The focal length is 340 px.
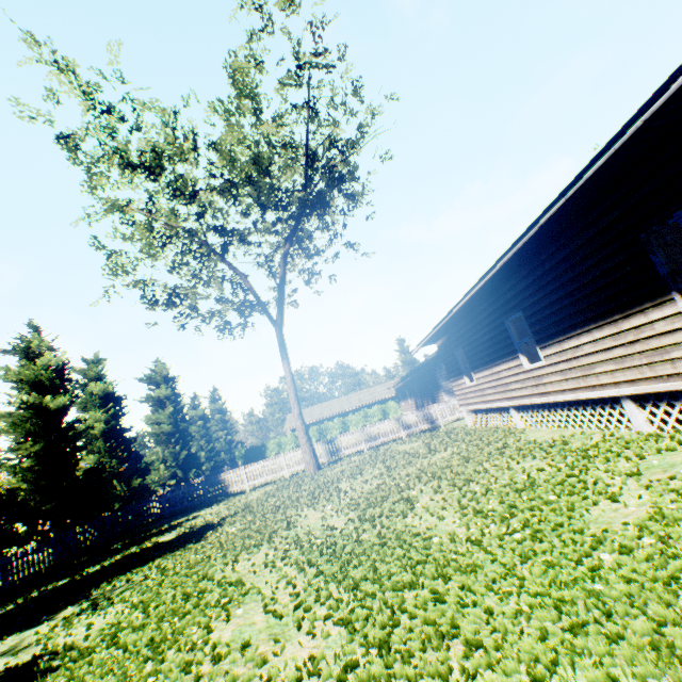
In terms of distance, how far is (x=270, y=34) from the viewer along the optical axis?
14383 millimetres

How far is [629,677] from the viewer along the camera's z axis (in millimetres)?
2223

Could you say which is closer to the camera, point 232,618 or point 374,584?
point 374,584

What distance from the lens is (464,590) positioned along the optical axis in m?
3.60

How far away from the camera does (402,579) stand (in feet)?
14.1

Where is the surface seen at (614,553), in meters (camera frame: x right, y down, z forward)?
(2.71, 2.11, 3.38)

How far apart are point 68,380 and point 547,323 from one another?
24.1m

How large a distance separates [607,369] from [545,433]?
10.8 feet

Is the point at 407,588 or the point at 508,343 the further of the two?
the point at 508,343

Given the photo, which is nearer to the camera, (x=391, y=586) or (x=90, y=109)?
(x=391, y=586)

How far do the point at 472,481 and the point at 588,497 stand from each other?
9.21 feet

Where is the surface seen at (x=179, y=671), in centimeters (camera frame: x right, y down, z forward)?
(-180, 368, 380)

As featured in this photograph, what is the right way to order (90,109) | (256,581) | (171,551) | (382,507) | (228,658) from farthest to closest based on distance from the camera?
(90,109)
(171,551)
(382,507)
(256,581)
(228,658)

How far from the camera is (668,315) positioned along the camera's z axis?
18.5ft

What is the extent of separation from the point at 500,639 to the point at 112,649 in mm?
5483

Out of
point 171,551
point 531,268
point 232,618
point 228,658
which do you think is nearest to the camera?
point 228,658

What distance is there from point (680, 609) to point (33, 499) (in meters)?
24.1

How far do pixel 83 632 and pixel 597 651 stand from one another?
795 centimetres

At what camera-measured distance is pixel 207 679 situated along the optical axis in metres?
3.62

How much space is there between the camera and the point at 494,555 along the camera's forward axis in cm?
420

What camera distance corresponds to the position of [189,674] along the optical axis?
3828 mm

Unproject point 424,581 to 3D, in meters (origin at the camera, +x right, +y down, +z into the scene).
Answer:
(0.98, 2.83, 4.01)

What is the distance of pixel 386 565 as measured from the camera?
4.78m
